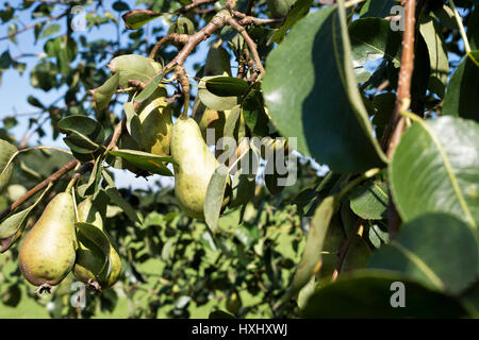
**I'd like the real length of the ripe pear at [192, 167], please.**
~7.9 cm

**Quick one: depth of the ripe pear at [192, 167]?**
~50.5 cm

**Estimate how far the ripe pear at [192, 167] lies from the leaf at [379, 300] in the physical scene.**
~23.8 cm

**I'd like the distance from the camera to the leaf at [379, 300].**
~29.8 cm

